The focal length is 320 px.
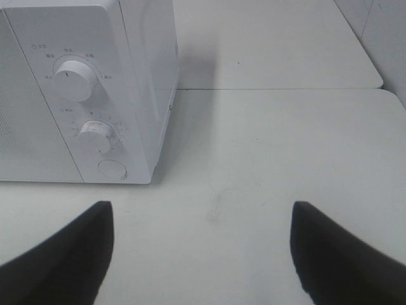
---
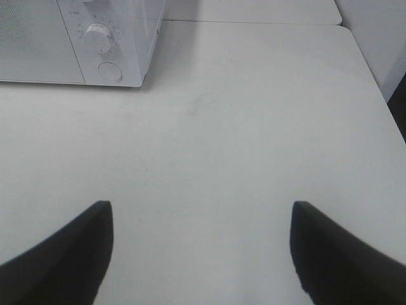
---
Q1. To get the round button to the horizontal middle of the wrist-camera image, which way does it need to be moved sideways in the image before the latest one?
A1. right

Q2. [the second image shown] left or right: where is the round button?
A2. left

